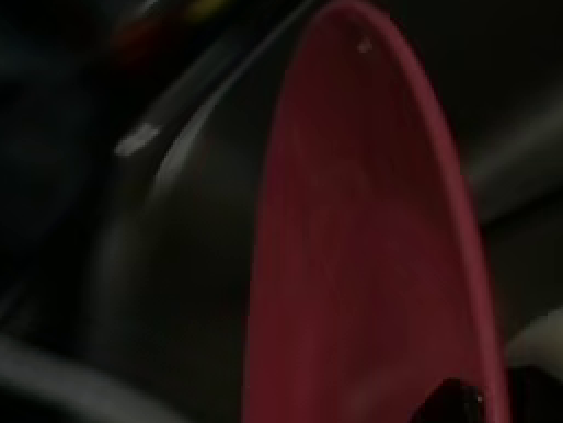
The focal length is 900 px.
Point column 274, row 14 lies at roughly 525 mm from the camera.
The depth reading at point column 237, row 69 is 545 mm.
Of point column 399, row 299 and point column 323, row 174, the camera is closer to point column 399, row 299.
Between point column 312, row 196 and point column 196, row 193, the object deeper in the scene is point column 196, row 193.
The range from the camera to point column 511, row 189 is 510 mm.
